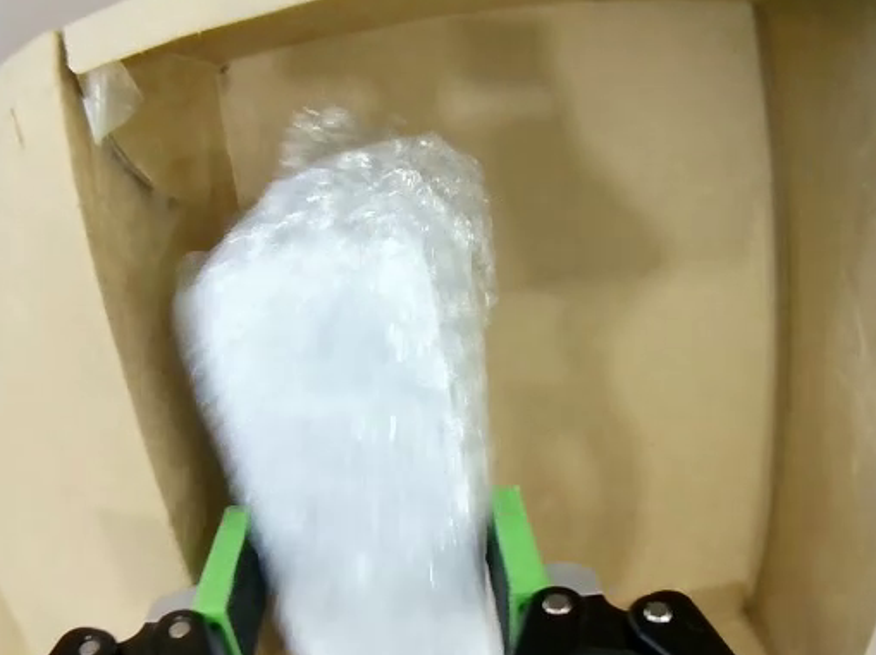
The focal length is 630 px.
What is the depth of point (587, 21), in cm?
16.5
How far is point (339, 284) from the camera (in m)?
0.114
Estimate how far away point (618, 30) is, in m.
0.164
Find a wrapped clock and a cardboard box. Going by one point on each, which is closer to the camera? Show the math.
Wrapped clock: at (346, 449), depth ~ 12.4 cm
Cardboard box: at (672, 243), depth ~ 18.3 cm
Depths: 12.4 < 18.3
Closer to the camera: wrapped clock
